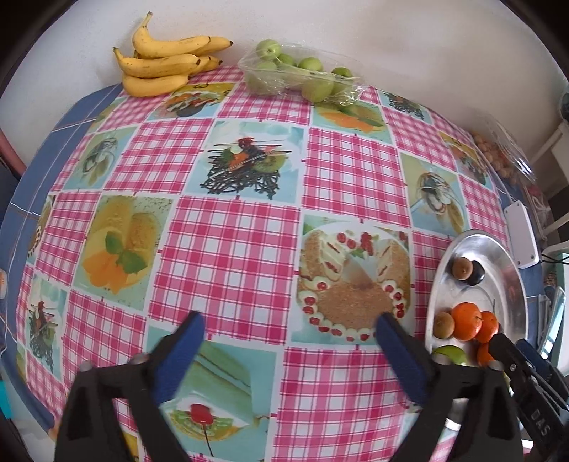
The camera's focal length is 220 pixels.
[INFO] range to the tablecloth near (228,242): 18.9cm
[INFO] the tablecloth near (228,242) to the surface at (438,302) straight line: 22.0cm
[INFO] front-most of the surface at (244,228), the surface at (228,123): the surface at (244,228)
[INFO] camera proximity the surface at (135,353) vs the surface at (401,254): the surface at (135,353)
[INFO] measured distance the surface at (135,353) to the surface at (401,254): 27.4cm
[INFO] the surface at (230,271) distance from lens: 18.2cm
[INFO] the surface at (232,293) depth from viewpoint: 17.5cm
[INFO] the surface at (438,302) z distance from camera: 18.5cm
